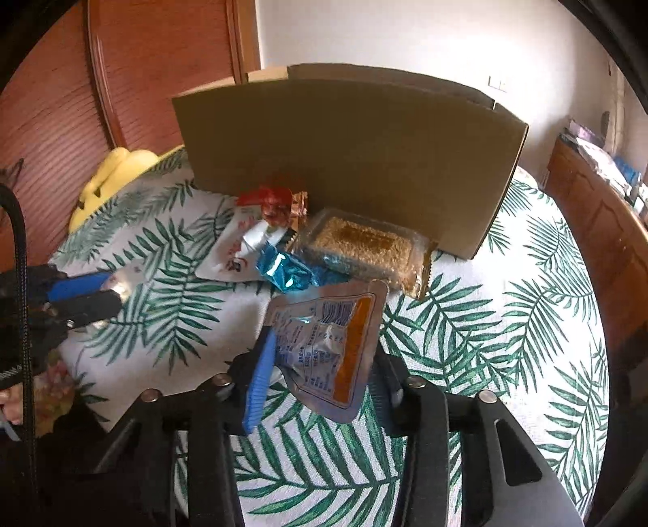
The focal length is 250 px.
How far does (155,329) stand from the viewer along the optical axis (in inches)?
5.93

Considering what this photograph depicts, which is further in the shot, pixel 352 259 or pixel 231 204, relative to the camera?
pixel 231 204

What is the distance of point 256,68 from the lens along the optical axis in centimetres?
156.4

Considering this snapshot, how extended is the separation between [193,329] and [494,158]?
8.94 inches

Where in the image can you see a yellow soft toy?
[109, 178]

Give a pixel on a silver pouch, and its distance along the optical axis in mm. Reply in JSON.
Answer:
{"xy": [328, 345], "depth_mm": 103}

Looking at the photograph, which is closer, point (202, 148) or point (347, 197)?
point (347, 197)

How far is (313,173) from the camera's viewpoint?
0.189 metres

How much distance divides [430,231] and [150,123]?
98.6 centimetres

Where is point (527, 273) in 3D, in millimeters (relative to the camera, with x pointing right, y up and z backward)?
(196, -5, -171)

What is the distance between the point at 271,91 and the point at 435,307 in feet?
0.630

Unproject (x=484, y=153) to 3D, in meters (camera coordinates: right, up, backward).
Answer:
(0.103, 0.072, -0.117)

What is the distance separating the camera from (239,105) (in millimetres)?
161

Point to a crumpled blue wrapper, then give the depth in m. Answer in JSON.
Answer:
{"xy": [288, 270], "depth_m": 0.160}

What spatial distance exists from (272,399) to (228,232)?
0.468 ft

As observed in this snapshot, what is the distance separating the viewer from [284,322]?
4.89 inches

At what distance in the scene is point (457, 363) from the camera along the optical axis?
0.130 m

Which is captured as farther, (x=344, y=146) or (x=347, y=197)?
(x=347, y=197)

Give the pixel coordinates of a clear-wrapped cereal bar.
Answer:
(361, 243)

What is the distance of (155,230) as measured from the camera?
225 mm

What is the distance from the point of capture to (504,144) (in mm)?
105
